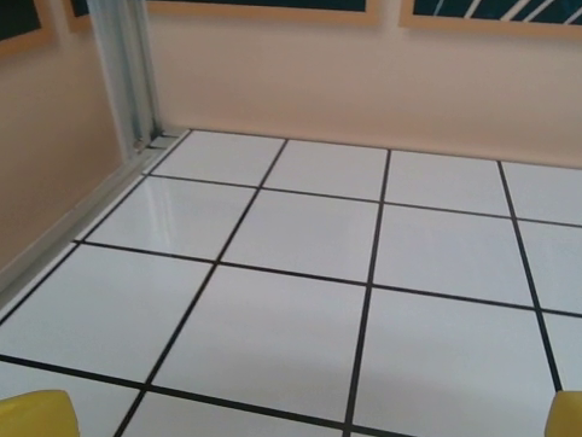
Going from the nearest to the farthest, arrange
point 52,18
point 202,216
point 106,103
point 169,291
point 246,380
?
point 246,380 → point 169,291 → point 202,216 → point 52,18 → point 106,103

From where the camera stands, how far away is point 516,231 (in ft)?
1.125

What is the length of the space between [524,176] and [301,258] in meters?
0.228

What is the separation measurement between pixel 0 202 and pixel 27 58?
0.119m

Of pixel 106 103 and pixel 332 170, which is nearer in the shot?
pixel 332 170

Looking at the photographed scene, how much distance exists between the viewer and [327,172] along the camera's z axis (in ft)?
1.371

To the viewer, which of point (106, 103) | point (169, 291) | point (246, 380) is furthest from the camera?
point (106, 103)

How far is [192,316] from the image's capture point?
272 millimetres

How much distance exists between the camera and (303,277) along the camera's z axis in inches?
11.85

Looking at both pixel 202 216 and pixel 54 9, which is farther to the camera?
pixel 54 9

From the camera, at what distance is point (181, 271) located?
1.006 ft

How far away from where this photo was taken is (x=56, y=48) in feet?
1.362

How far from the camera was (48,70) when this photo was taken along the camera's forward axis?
0.406m

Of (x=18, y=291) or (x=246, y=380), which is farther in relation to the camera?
(x=18, y=291)

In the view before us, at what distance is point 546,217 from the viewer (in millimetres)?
357

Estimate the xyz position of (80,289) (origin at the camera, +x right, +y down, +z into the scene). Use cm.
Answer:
(-12.9, 4.3, 29.3)

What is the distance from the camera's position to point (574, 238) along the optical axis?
33.4 centimetres

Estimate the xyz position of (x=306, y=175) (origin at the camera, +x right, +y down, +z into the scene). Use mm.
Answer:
(13, -37, 414)

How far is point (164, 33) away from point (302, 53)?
143mm

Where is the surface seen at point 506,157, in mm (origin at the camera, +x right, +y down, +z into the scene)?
(214, -60, 469)

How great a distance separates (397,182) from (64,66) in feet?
1.004

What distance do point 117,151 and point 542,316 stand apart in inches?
16.39

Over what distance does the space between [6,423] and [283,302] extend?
0.208 m
